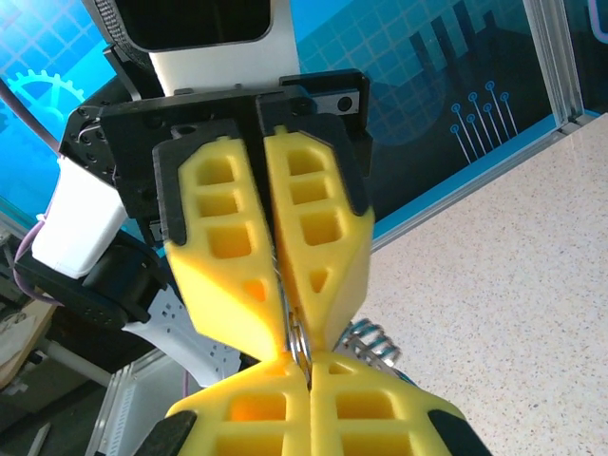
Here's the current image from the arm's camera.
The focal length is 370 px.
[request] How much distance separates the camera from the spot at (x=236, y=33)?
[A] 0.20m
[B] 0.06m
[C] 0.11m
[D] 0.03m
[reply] C
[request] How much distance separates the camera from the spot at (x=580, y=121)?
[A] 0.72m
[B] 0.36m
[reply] A
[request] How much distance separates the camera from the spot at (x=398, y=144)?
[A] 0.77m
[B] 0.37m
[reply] A
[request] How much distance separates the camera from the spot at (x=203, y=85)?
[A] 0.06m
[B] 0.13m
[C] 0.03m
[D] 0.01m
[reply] B
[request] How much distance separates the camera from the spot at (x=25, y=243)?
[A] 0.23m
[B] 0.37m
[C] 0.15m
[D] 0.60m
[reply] B
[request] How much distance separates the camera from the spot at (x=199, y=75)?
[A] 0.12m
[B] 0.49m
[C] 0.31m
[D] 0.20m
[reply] A
